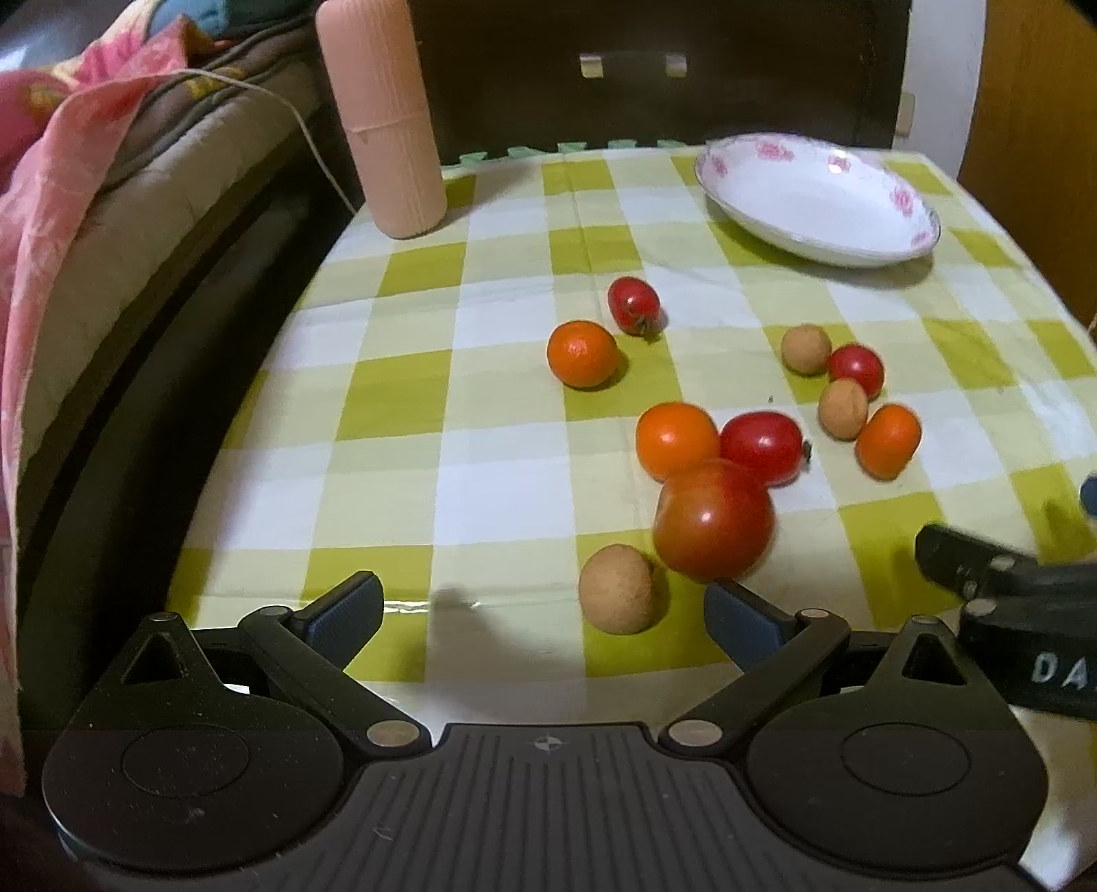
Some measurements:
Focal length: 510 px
Query: If only the right half of the picture were kept, would the big tomato near (x=714, y=519) be cropped out?
A: no
B: yes
Result: A: no
Query: Would the big tomato near (x=714, y=519) survive a crop that discards the right half of the image?
A: yes
B: no
Result: B: no
